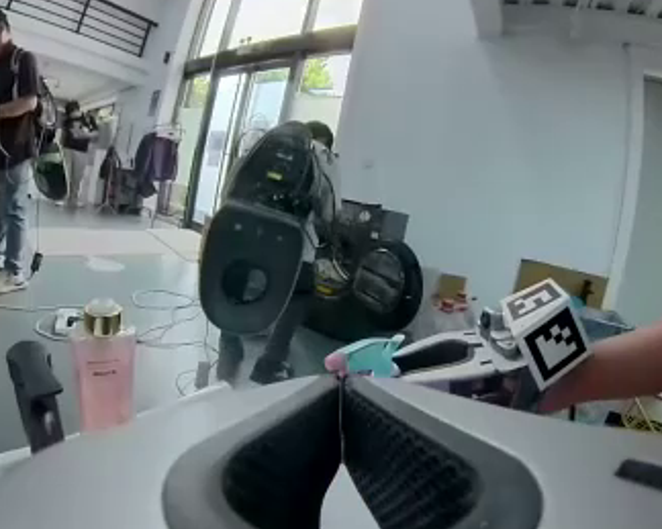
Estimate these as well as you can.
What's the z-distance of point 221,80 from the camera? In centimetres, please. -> 411.7 cm
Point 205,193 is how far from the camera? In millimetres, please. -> 4376 mm
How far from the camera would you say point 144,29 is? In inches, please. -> 181.7 in
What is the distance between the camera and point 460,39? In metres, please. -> 2.182 m
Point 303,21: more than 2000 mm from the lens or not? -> yes
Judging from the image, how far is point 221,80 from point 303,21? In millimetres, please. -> 1594 mm
